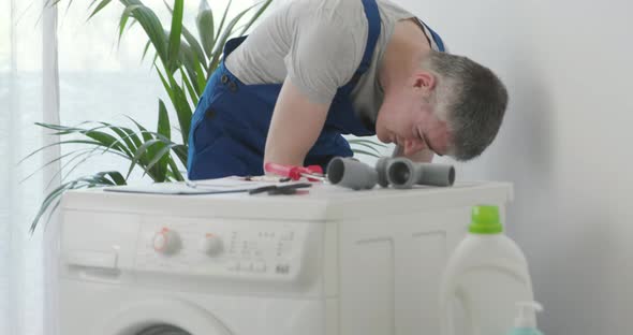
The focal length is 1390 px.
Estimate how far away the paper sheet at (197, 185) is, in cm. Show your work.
Edges: (105, 191), (292, 182)
Real span across the line of sight ≈ 39.2 cm
Span in the image = √((292 − 105)² + (191 − 182)²) = 187 px
Depth = focal length × real span ÷ span in the image = 1390 × 39.2 ÷ 187 = 291.4 cm
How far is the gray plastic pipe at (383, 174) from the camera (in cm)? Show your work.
Edges: (385, 156), (382, 187)
Real span across the line of sight ≈ 6.2 cm
Span in the image = √((385 − 382)² + (187 − 156)²) = 31 px
Depth = focal length × real span ÷ span in the image = 1390 × 6.2 ÷ 31 = 278.0 cm
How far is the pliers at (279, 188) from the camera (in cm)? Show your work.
Edges: (248, 193), (310, 186)
Real span across the line of sight ≈ 12.4 cm
Span in the image = √((310 − 248)² + (193 − 186)²) = 62 px
Depth = focal length × real span ÷ span in the image = 1390 × 12.4 ÷ 62 = 278.0 cm
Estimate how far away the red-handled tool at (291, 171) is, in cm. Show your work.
Edges: (265, 170), (323, 174)
Real span across the line of sight ≈ 12.7 cm
Span in the image = √((323 − 265)² + (174 − 170)²) = 58 px
Depth = focal length × real span ÷ span in the image = 1390 × 12.7 ÷ 58 = 304.4 cm
